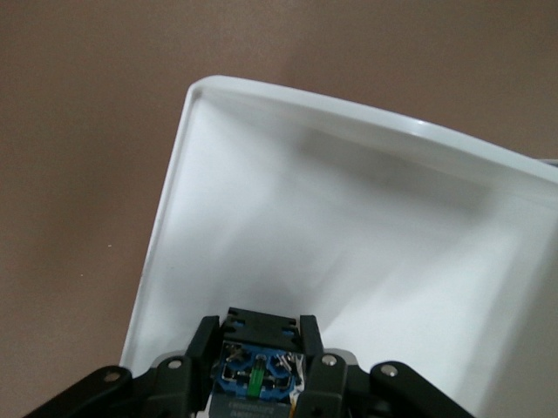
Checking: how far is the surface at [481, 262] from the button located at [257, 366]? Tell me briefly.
approx 11.9 centimeters
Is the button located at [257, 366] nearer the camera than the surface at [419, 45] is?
yes
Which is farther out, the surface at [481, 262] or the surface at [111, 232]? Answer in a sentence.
The surface at [111, 232] is more distant.
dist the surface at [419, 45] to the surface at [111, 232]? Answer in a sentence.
They're about 31.1 centimeters apart.
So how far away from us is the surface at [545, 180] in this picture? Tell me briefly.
Somewhere near 10.6 centimeters.
